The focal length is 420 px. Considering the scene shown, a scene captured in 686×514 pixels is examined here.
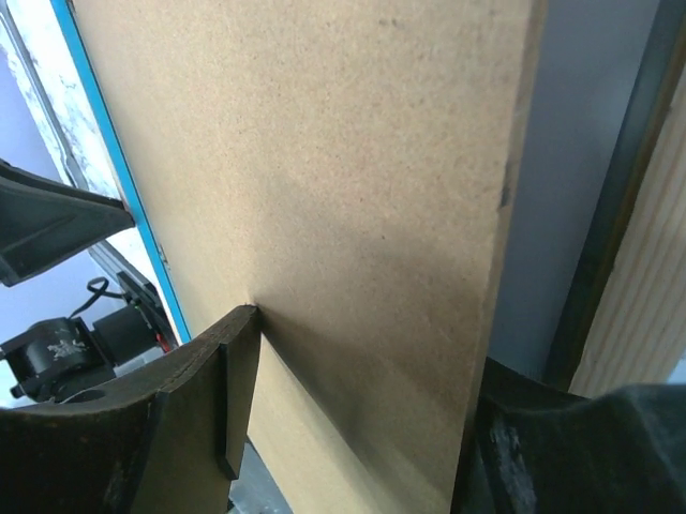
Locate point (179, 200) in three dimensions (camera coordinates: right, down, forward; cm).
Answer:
(-7.4, -2.6, 18.5)

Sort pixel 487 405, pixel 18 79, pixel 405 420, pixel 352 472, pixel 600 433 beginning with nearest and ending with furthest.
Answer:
pixel 600 433 < pixel 487 405 < pixel 405 420 < pixel 352 472 < pixel 18 79

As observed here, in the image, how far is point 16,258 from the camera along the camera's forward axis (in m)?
0.28

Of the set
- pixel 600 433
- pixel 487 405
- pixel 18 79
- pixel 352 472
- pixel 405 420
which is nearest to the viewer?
pixel 600 433

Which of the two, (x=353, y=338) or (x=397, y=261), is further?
(x=353, y=338)

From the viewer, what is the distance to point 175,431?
0.07 m

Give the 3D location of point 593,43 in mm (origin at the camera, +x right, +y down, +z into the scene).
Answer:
(46, -40, 77)

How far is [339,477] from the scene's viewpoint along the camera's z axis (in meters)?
0.15

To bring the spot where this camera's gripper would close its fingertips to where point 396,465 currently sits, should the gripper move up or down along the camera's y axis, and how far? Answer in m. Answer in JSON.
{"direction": "down", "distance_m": 0.032}

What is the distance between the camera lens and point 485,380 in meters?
0.08

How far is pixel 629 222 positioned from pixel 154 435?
0.10m

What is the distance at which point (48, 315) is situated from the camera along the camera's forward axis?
719mm

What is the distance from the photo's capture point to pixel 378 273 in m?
0.08

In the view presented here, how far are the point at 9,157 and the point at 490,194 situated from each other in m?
0.77

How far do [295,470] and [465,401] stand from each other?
0.575 ft

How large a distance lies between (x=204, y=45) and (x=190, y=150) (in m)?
0.05

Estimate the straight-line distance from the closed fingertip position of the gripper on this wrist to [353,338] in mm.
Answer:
53

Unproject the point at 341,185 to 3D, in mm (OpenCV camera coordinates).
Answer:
(-1, -13, 75)

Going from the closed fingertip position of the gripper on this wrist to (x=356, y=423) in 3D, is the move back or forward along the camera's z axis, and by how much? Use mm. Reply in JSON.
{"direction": "back", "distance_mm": 33}

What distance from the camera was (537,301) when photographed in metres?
0.11

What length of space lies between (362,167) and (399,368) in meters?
0.04

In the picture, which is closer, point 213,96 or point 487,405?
point 487,405

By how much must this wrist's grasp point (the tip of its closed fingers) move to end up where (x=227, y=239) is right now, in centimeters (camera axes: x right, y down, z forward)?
(-3.5, -2.7, -0.2)

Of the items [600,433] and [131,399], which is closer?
[600,433]

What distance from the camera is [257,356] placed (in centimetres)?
13.9

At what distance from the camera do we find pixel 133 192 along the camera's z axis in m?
0.28

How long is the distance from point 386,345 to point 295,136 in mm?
45
